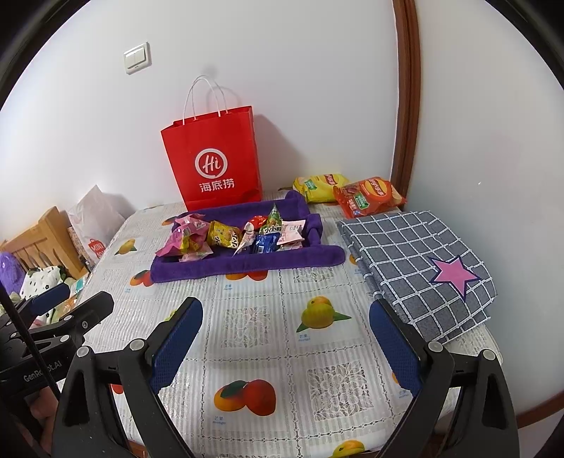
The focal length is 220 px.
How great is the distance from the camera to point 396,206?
57.1 cm

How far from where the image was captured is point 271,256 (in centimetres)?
40.0

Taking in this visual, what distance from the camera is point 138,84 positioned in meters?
0.401

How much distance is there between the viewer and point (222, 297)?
0.368 m

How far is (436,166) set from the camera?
0.504 metres

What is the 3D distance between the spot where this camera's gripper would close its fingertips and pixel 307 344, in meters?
0.196

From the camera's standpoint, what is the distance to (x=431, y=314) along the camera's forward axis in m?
0.263

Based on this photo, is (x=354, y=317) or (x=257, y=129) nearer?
(x=354, y=317)

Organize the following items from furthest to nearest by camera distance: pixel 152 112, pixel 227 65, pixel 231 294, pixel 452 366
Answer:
pixel 152 112
pixel 227 65
pixel 231 294
pixel 452 366

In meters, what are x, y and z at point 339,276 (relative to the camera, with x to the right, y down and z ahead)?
(0.099, 0.065, 0.388)

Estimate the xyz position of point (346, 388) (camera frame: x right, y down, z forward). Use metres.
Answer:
(0.079, 0.194, 0.229)

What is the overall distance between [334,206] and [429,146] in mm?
366

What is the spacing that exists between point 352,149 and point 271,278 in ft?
1.630

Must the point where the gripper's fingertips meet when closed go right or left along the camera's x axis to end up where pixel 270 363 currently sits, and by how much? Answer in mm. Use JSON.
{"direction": "left", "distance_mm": 22}

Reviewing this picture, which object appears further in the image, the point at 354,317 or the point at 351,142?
the point at 351,142

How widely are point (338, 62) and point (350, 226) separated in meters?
0.475

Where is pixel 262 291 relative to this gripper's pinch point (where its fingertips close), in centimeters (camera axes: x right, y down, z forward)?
(-4.2, 5.3, 24.5)

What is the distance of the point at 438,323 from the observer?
9.81 inches

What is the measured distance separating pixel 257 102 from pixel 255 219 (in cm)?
34.1

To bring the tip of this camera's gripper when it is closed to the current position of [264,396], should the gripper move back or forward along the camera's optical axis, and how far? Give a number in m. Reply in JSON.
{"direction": "forward", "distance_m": 0.099}

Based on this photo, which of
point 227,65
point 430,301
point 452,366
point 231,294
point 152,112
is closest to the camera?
point 452,366

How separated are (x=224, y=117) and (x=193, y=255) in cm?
31.7

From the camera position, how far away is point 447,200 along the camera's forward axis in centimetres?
49.1

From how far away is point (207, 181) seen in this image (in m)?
0.530

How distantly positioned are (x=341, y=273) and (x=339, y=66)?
563 mm

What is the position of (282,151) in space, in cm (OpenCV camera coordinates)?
(-1.1, -27.0, 62.1)

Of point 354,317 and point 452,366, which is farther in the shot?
point 354,317
